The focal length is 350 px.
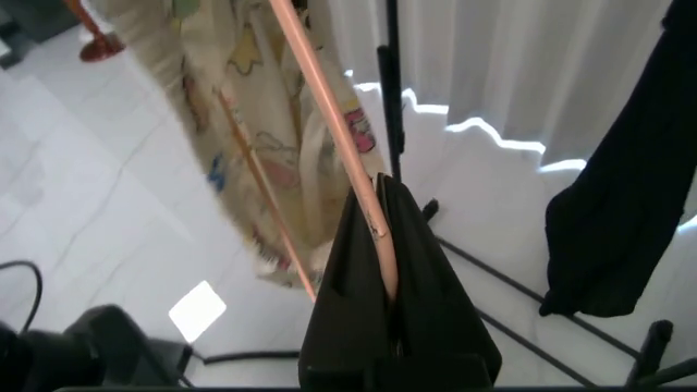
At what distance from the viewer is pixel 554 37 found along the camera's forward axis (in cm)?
104.5

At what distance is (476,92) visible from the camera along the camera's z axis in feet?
4.52

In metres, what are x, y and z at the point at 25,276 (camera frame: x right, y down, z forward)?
(-1.308, 0.320, 1.404)

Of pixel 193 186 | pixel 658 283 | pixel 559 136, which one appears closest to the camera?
pixel 658 283

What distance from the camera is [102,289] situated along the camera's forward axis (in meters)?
1.31

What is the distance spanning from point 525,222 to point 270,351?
3.138 ft

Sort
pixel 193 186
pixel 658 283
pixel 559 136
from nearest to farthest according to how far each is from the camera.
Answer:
pixel 658 283
pixel 559 136
pixel 193 186

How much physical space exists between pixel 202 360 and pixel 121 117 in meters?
1.51

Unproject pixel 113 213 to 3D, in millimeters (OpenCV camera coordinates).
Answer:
(-1023, 72, 1524)

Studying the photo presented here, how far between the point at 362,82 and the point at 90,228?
1.41 meters

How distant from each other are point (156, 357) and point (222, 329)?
2.634ft

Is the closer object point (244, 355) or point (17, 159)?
point (244, 355)

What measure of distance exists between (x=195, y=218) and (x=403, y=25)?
3.786 ft

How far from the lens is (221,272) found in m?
1.29

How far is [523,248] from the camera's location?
45.94 inches

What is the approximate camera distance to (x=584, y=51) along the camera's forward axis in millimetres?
1007

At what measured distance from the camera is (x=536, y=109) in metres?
1.26

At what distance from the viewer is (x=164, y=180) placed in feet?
5.25

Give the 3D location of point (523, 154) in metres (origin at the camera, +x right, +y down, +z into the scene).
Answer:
(0.697, -0.172, 1.373)

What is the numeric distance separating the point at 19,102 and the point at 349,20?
2.23 m

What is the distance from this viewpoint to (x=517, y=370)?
3.193 ft

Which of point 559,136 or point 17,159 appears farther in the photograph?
point 17,159

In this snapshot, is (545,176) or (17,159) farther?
(17,159)
